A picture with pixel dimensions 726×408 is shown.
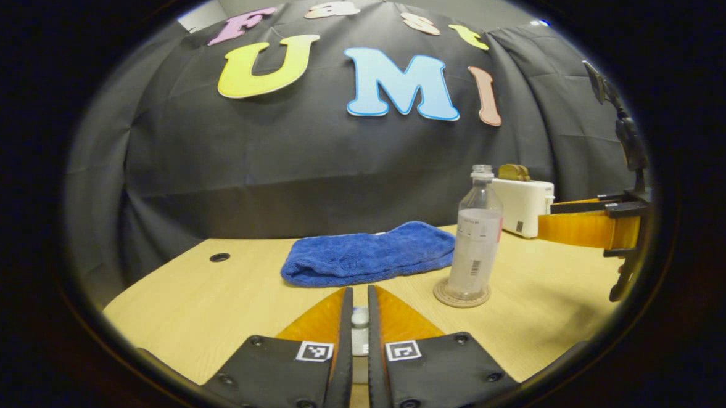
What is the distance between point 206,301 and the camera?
21.4cm

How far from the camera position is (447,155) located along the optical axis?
1.935 ft

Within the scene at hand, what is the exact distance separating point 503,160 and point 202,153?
1072mm

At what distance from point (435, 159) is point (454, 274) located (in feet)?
1.477

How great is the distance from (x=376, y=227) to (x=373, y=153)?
9.89 inches

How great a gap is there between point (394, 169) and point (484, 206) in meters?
0.390

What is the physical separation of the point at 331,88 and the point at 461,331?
692 millimetres

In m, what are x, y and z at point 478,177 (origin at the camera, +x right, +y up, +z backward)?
(0.144, 0.037, -0.213)

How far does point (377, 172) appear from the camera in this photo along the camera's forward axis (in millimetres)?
565

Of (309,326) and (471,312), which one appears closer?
(309,326)

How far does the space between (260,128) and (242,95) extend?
0.507 ft

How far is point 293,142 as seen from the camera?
1.655 ft

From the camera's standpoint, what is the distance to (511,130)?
615 millimetres

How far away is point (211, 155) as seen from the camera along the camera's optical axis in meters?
0.448

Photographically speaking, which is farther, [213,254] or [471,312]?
[213,254]

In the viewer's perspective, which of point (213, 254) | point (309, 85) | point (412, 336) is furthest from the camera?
point (309, 85)

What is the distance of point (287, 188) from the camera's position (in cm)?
52.5

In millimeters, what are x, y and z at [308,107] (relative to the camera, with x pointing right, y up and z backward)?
(-155, 317, -493)

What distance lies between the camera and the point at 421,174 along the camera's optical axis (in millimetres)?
590

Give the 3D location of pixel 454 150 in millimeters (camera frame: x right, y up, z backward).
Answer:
(309, 203, -590)

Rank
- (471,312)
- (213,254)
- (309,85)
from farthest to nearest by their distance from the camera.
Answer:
1. (309,85)
2. (213,254)
3. (471,312)

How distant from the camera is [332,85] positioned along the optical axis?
492 millimetres

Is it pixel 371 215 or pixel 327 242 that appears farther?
pixel 371 215
